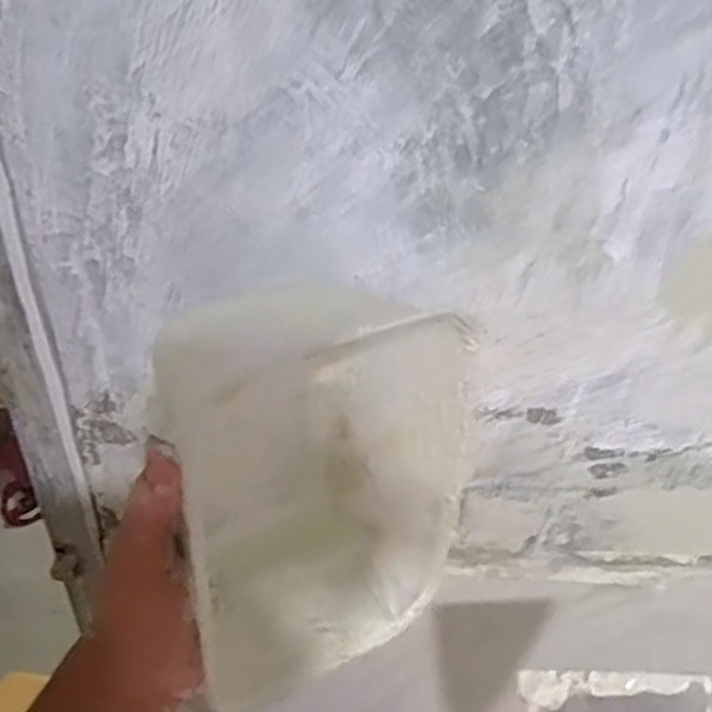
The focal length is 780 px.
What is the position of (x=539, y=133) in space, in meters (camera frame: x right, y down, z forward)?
(0.073, -0.089, 0.313)

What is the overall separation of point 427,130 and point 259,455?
0.525 feet

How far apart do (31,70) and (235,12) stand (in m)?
0.086

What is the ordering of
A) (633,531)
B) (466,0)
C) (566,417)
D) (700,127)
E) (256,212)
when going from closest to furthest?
1. (466,0)
2. (700,127)
3. (256,212)
4. (566,417)
5. (633,531)

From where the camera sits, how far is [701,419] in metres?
0.418

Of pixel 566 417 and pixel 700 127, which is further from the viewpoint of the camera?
pixel 566 417

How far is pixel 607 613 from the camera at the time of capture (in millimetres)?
522

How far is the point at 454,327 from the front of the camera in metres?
0.287

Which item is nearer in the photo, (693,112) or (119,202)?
(693,112)

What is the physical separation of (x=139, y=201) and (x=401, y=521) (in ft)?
0.609

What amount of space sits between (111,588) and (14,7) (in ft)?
0.767

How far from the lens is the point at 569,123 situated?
1.015 feet

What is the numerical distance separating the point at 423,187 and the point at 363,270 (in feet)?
0.159

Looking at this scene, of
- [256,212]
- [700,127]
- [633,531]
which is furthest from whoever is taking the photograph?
[633,531]

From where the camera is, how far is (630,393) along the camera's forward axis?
0.406m

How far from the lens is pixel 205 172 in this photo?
12.99 inches

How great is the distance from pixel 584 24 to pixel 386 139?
84 millimetres

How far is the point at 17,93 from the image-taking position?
0.310m

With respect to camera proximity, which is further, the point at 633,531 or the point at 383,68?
the point at 633,531

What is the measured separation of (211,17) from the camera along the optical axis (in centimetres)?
28.8

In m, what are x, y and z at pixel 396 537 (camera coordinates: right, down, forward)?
(0.019, 0.086, 0.368)

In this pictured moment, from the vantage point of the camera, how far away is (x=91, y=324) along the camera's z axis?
0.386m

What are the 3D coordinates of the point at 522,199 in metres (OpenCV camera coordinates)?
(0.071, -0.067, 0.331)
